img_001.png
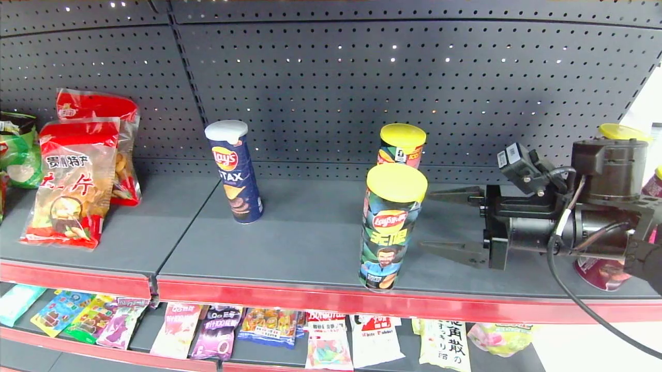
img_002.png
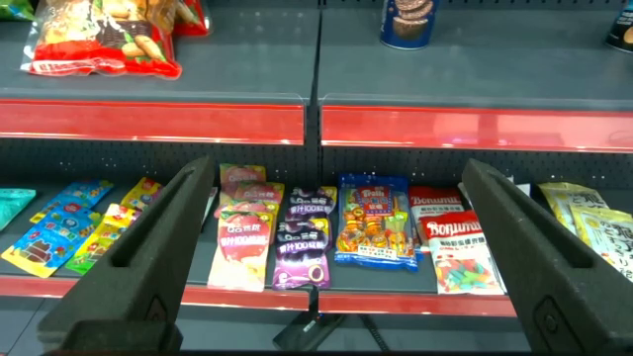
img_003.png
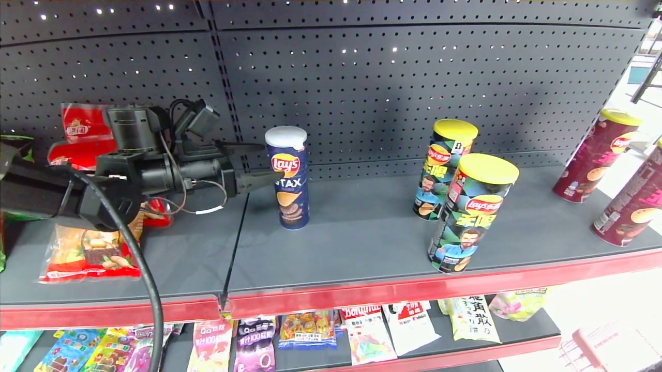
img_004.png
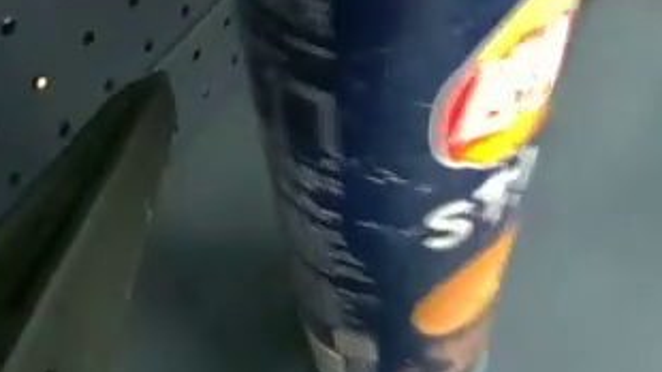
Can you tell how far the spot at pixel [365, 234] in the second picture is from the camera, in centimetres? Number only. 65.3
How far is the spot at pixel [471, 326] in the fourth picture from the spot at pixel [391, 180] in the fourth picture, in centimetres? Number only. 8.6
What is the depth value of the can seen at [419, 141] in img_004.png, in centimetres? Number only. 13.9
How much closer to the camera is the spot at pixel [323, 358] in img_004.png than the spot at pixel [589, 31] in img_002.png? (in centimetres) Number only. 22.3
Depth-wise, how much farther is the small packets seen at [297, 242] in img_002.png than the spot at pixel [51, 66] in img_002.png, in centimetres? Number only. 29.2
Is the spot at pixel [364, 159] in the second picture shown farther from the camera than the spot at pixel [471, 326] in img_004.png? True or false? true
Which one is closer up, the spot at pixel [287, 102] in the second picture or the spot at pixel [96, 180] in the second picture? spot at pixel [287, 102] in the second picture
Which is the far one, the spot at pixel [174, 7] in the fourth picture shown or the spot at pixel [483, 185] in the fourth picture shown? spot at pixel [174, 7] in the fourth picture shown
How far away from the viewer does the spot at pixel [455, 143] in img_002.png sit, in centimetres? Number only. 32.9
